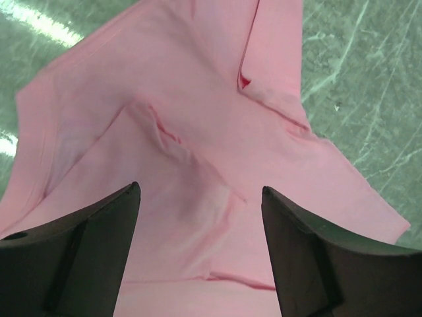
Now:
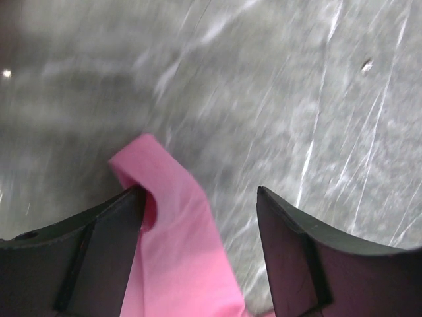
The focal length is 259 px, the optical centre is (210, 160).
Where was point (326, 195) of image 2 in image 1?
[366, 58]
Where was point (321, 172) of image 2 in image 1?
[367, 32]
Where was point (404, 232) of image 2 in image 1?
[411, 155]
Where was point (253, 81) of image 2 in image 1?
out of view
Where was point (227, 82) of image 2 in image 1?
out of view
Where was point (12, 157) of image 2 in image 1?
out of view
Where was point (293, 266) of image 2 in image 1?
on the gripper
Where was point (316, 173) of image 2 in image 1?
[364, 31]
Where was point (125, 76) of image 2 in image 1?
out of view
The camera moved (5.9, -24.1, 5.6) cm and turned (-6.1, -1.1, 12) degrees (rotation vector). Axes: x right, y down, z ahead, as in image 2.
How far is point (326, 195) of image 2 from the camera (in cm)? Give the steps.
In image 1: (366, 58)
Lens distortion: small
With the camera's turn undone = (366, 58) rotated by (6.1, 1.1, -12) degrees = (353, -10)
Shift in y = -10 − 195 = -205 px
Pixels from centre = -10 − 160 = -170 px
Depth = (focal length × move down − pixels from centre × move ahead) ÷ shift = (259 × (-24.1) − (-170) × 5.6) ÷ (-205) = (-6241.9 − (-952)) ÷ (-205) = -5289.9 ÷ (-205) = 25.8 cm
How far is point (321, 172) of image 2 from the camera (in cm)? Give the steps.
In image 1: (367, 32)
Lens distortion: small
With the camera's turn undone = (367, 32) rotated by (6.1, 1.1, -12) degrees = (349, -40)
Shift in y = -40 − 172 = -212 px
Pixels from centre = -40 − 160 = -200 px
Depth = (focal length × move down − pixels from centre × move ahead) ÷ shift = (259 × (-24.1) − (-200) × 5.6) ÷ (-212) = (-6241.9 − (-1120)) ÷ (-212) = -5121.9 ÷ (-212) = 24.2 cm
